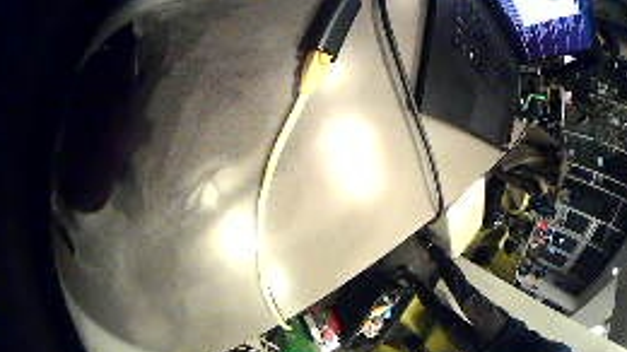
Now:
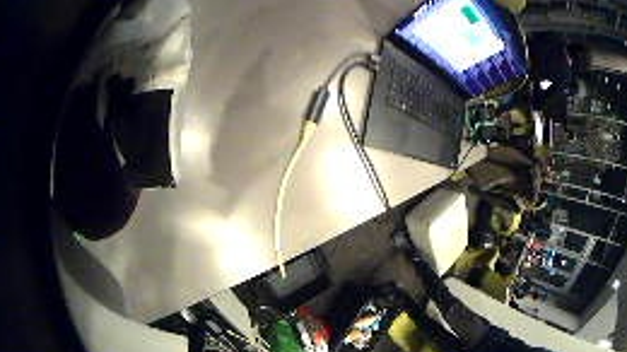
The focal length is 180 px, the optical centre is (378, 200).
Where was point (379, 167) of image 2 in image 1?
[437, 145]
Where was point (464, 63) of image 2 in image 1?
[532, 17]
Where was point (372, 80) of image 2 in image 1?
[428, 7]
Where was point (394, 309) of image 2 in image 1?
[406, 296]
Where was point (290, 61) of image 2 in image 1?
out of view
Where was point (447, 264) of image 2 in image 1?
[461, 245]
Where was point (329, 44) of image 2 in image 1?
out of view
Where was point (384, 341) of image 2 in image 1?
[395, 326]
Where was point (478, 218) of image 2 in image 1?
[489, 195]
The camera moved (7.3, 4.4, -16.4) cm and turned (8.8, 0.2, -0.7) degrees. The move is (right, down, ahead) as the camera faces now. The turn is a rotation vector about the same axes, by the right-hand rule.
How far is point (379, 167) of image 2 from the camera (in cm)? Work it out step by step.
Match in image 1: (437, 145)
Lens distortion: small
With the camera's turn undone = (437, 145) rotated by (-8.8, -0.2, 0.7) degrees = (435, 175)
Shift in x = 435 - 379 = 56 px
Pixels from centre = 435 - 378 = 57 px
Depth = (focal length * move right - pixels from centre * move ahead) / shift = (180 * 7.3 - 57 * (-16.4)) / 56 = (1314 - (-934.8)) / 56 = 2248.8 / 56 = 40.2 cm
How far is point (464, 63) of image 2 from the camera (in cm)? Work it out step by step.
Match in image 1: (532, 17)
Lens distortion: too large to triangulate
Depth: about 37.2 cm
